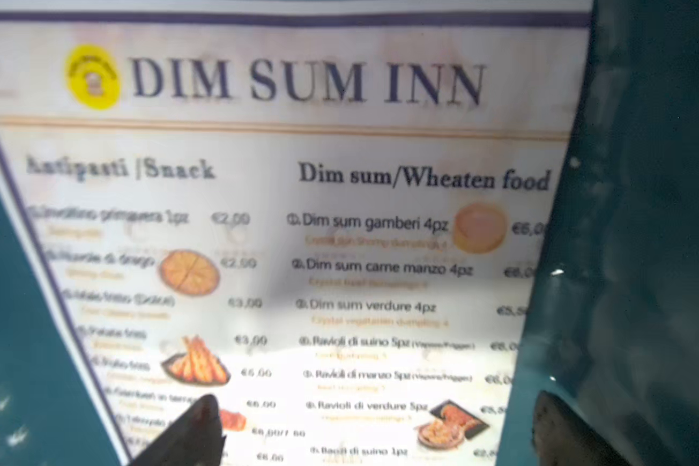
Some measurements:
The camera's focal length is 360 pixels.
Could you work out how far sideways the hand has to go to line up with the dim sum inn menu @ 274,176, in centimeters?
2.7 centimeters left
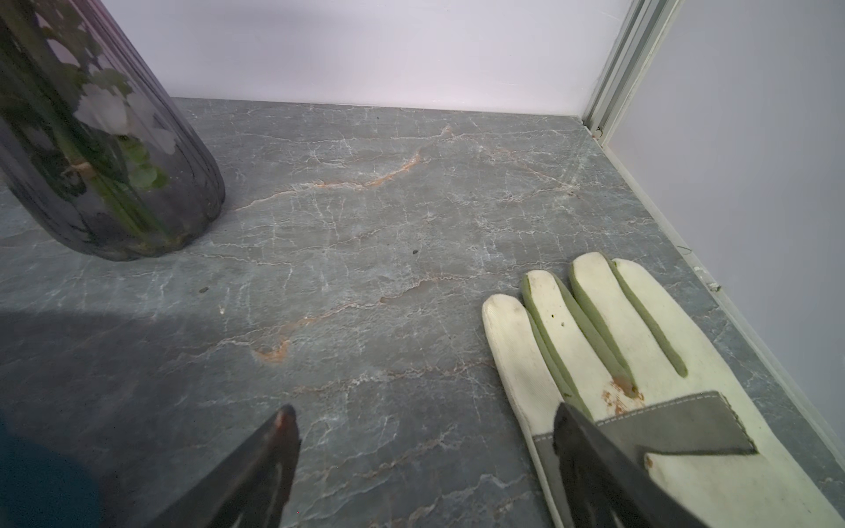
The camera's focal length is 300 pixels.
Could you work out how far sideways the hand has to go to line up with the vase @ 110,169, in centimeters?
18.1 centimeters left
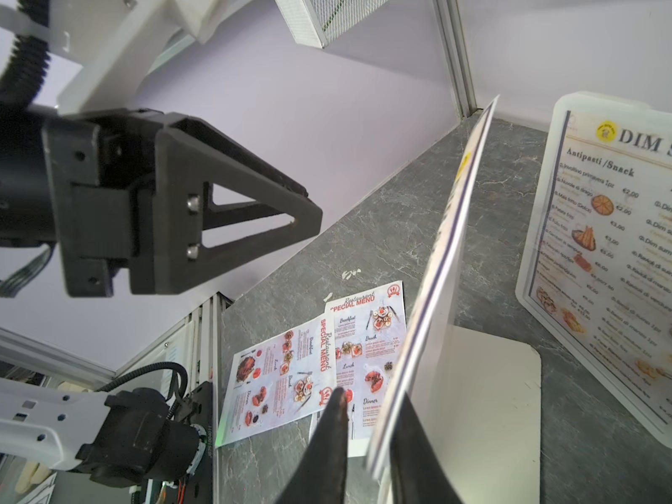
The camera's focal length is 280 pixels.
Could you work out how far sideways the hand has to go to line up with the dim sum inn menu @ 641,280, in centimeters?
19.3 centimeters right
